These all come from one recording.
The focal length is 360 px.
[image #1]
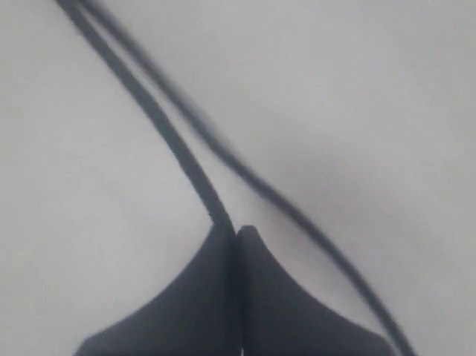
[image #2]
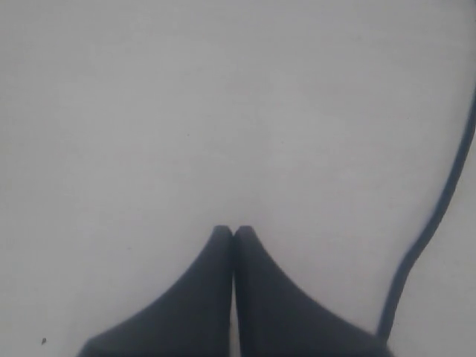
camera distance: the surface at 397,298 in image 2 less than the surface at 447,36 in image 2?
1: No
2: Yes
2: Yes
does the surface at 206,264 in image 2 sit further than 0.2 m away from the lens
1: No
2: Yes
1: No
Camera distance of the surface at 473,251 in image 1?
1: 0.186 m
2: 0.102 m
1: 0.186 m
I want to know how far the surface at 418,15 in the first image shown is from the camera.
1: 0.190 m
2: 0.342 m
1: 0.190 m
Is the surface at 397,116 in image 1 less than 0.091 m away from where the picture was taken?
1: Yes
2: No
2: No
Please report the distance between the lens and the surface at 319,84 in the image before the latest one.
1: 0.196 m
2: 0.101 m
1: 0.196 m
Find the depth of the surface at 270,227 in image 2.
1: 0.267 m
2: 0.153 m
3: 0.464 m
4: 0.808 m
1: 0.267 m
